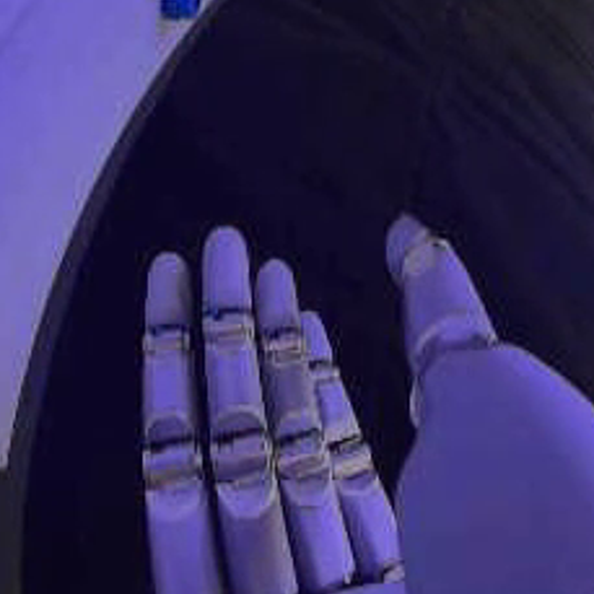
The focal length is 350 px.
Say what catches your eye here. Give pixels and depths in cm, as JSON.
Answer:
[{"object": "dark worktop", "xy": [455, 94], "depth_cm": 78.3}]

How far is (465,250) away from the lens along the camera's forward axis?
2.173 feet

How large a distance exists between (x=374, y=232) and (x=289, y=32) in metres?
0.411

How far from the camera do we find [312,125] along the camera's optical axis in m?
0.657

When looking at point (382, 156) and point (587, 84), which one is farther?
point (587, 84)

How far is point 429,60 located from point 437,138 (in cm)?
21.4

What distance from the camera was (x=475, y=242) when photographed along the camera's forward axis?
67.4 cm

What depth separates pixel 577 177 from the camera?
2.654 ft

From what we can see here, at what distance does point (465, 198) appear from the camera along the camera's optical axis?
698 mm

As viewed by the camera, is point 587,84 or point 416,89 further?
point 587,84

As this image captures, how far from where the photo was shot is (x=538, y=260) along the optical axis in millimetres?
695

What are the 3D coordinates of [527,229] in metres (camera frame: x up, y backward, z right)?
(0.154, -0.714, 0.542)

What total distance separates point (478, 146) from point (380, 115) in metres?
0.263

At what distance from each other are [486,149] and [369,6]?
42.6 cm

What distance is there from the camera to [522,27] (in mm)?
987

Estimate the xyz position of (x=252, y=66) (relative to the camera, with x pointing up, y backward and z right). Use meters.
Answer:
(0.359, -0.658, -0.105)

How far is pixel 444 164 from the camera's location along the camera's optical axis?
28.01 inches
